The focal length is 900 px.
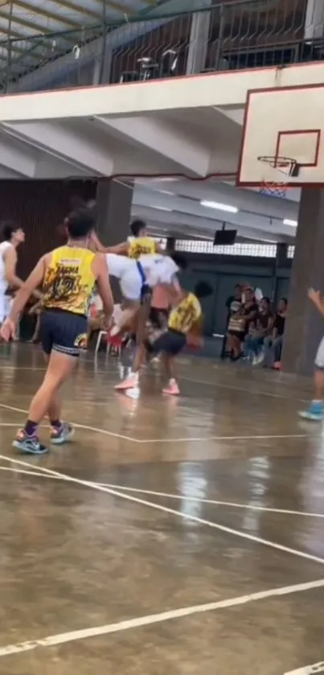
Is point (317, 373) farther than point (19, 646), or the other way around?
point (317, 373)

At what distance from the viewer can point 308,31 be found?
16.8m

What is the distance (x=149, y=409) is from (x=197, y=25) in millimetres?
11960

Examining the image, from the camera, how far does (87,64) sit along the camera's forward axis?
20.0 metres

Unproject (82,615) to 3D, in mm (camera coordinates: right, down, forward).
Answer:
(-277, 969, 3131)

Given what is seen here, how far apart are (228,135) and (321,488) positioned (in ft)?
35.6

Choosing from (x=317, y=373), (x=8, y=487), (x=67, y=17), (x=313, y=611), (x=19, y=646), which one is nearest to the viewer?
(x=19, y=646)

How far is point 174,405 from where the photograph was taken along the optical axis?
958cm

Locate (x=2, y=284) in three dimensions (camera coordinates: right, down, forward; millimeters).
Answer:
(-1978, -659, 11164)

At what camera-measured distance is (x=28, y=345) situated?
667 inches

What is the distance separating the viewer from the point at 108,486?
5.27 meters

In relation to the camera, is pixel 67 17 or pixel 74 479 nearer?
pixel 74 479

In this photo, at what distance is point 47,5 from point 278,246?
46.8 ft

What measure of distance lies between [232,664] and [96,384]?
795 centimetres

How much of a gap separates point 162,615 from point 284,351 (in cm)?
1379

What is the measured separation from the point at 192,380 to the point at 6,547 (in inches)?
361

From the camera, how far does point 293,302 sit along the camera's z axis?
16734mm

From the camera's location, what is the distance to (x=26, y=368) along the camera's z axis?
11750 mm

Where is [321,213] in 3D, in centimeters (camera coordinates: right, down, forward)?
(292, -227, 1650)

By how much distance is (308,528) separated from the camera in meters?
4.80

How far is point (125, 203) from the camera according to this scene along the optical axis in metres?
18.8

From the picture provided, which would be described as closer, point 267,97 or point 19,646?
point 19,646

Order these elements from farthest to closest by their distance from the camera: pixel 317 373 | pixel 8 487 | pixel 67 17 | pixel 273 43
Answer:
pixel 67 17 → pixel 273 43 → pixel 317 373 → pixel 8 487
